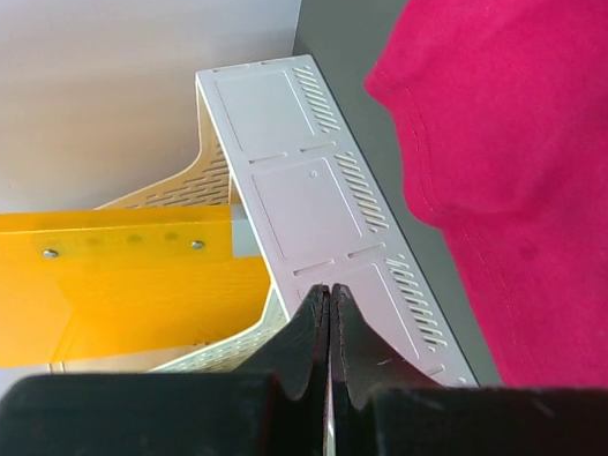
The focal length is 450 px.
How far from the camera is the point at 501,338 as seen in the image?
0.712ft

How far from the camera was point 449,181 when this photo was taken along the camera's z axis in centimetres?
21.3

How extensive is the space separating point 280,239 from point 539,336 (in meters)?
0.15

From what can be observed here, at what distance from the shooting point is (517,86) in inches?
6.71

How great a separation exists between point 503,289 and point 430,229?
0.06 metres

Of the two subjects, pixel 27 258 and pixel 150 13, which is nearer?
pixel 27 258

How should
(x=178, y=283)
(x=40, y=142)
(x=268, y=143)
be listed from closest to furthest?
(x=268, y=143)
(x=178, y=283)
(x=40, y=142)

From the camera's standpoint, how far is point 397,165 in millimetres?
275

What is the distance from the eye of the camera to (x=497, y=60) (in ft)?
0.57

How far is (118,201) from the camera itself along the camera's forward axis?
16.69 inches

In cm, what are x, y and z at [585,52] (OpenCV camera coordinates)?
(9.1, -5.7, 14.1)

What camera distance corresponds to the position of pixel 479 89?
18.9 centimetres

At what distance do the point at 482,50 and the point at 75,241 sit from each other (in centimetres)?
24.6

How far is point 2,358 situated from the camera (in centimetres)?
42.1

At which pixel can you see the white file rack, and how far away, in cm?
[299, 199], 28.8 cm

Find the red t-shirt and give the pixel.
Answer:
(554,189)

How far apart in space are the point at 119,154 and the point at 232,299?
16.8 centimetres

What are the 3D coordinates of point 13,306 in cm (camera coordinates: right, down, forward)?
(-21.3, 5.8, 33.9)

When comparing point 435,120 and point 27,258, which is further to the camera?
point 27,258
